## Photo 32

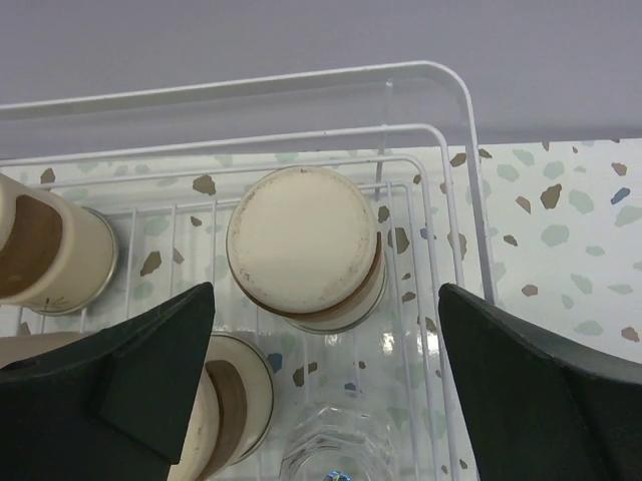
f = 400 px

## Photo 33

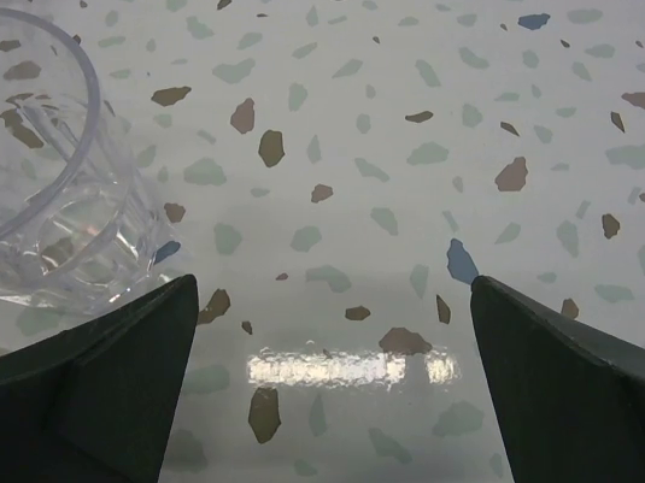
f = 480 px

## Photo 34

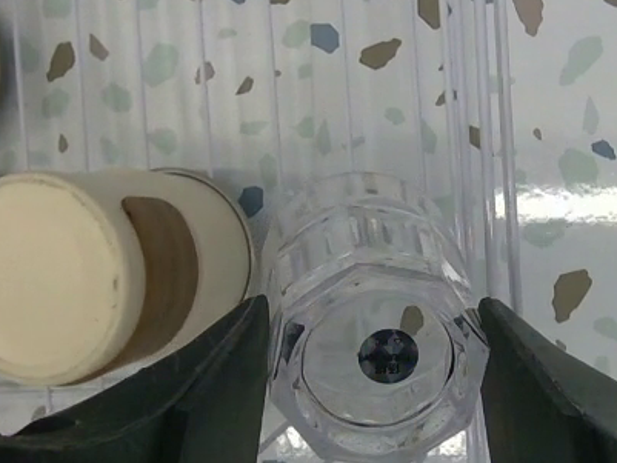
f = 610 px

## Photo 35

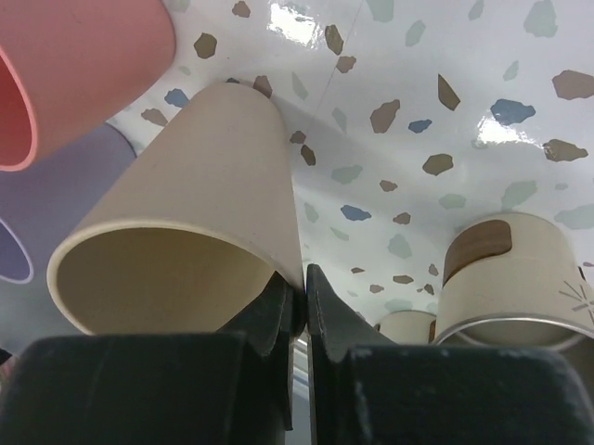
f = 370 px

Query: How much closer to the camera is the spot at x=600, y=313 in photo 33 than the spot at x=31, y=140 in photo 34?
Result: 0.110 metres.
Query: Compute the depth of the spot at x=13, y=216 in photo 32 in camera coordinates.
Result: 0.194 metres.
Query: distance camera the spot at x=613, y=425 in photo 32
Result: 0.058 metres.
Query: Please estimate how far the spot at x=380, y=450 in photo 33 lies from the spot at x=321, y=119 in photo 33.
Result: 0.152 metres.
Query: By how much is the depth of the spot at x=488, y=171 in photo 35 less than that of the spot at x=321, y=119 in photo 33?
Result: 0.042 metres.
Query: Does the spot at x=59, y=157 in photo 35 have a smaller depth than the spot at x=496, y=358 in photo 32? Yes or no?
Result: No.
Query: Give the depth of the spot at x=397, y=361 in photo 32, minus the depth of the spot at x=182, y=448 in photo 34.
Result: 0.174 metres.
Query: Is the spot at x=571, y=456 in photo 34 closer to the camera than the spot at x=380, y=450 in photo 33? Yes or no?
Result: Yes.
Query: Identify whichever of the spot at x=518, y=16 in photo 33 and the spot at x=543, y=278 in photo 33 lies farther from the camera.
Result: The spot at x=518, y=16 in photo 33.
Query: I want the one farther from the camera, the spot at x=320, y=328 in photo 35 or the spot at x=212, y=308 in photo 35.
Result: The spot at x=212, y=308 in photo 35.
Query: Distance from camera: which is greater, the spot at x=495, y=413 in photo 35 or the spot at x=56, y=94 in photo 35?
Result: The spot at x=56, y=94 in photo 35.
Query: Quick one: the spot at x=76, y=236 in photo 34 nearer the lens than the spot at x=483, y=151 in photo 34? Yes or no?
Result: Yes.
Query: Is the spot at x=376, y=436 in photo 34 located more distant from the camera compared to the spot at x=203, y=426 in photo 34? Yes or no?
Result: Yes.
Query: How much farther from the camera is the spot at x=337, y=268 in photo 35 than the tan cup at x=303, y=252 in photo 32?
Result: 0.109 metres.
